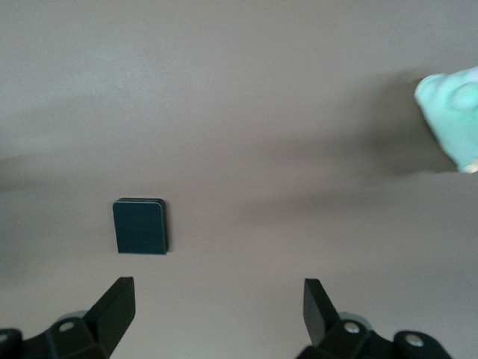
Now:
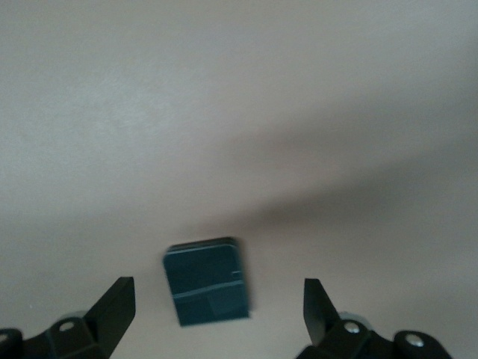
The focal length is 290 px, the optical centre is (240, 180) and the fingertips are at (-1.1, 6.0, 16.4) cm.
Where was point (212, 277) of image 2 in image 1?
[144, 224]
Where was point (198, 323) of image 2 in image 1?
[130, 252]
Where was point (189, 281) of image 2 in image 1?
[129, 224]
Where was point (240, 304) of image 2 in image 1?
[160, 245]
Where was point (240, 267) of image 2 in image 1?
[163, 221]
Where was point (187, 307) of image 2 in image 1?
[125, 241]
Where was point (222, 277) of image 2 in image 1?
[151, 225]
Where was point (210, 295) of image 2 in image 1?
[142, 235]
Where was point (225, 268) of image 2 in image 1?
[154, 219]
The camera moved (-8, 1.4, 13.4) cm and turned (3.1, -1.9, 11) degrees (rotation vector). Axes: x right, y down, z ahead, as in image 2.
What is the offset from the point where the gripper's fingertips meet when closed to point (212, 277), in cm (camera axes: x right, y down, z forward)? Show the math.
Same point in image 1: (144, 224)
Lens distortion: small
Without the rotation = (144, 224) rotated by (-3.1, 1.9, -11) degrees = (165, 256)
Shift in x = 165 - 212 = -47 px
Pixels from centre = 165 - 240 = -75 px
Depth = (focal length × move right - pixels from centre × move ahead) / shift = (290 × (-8) - (-75) × 13.4) / (-47) = (-2320 - (-1005)) / (-47) = -1315 / (-47) = 28.0 cm
Right of the camera = (x - centre x) × depth / focal length = (212 - 240) × 28.0 / 290 = -2.7 cm
Down from the camera = (y - centre y) × depth / focal length = (277 - 180) × 28.0 / 290 = 9.4 cm
From the fingertips = (right, down, depth) - fingertips = (-2.7, 9.4, 28.0) - (-1.1, 6.0, 16.4) = (-1.6, 3.4, 11.6) cm
Between the fingers? no
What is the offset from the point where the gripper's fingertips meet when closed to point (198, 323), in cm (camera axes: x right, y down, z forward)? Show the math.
Same point in image 1: (130, 252)
Lens distortion: small
Without the rotation = (130, 252) rotated by (-3.1, 1.9, -11) degrees = (156, 287)
Shift in x = 156 - 198 = -42 px
Pixels from centre = 156 - 240 = -84 px
Depth = (focal length × move right - pixels from centre × move ahead) / shift = (290 × (-8) - (-84) × 13.4) / (-42) = (-2320 - (-1125.6)) / (-42) = -1194.4 / (-42) = 28.4 cm
Right of the camera = (x - centre x) × depth / focal length = (198 - 240) × 28.4 / 290 = -4.1 cm
Down from the camera = (y - centre y) × depth / focal length = (323 - 180) × 28.4 / 290 = 14.0 cm
From the fingertips = (right, down, depth) - fingertips = (-4.1, 14.0, 28.4) - (-1.1, 6.0, 16.4) = (-3.0, 8.0, 12.0) cm
Between the fingers? no
